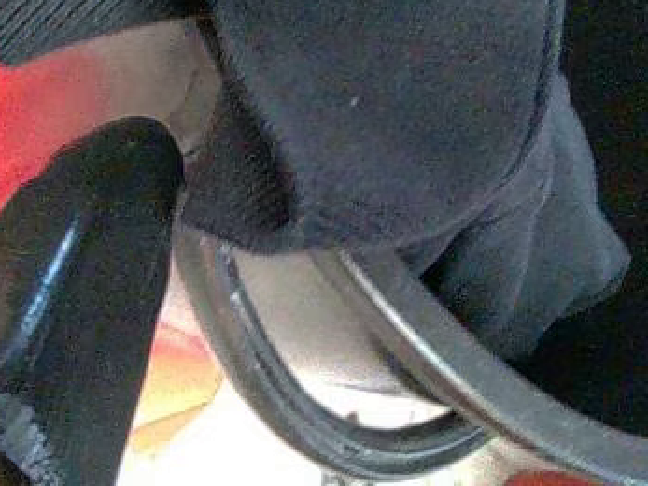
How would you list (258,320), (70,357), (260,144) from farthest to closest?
(258,320) > (260,144) > (70,357)

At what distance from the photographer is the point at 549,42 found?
11.5cm

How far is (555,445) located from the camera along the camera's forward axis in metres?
0.161

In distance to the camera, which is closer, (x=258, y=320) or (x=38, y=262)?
(x=38, y=262)

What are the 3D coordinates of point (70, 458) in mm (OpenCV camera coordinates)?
(-21, 18, 65)

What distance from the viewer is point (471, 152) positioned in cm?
11.9

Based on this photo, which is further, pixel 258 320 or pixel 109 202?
pixel 258 320

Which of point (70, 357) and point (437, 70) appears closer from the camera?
point (70, 357)

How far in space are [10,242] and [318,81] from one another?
49mm

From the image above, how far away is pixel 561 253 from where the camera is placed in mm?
228

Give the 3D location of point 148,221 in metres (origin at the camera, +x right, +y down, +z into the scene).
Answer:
(-0.020, -0.003, 0.087)

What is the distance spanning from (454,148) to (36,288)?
73mm

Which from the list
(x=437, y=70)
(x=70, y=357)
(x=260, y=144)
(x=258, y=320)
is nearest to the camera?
(x=70, y=357)

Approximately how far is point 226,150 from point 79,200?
0.022 m

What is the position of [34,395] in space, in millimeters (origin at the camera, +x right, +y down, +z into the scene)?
(-23, 12, 62)

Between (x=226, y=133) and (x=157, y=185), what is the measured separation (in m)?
0.011

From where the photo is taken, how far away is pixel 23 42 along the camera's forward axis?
0.094 meters

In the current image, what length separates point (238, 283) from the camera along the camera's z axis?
5.85 inches

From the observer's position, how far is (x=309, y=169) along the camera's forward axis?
9.0 cm

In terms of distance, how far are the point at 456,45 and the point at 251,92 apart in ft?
0.121

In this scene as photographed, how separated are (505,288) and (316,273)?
7.0cm

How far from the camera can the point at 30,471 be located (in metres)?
0.062

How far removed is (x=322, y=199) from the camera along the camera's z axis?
0.091m
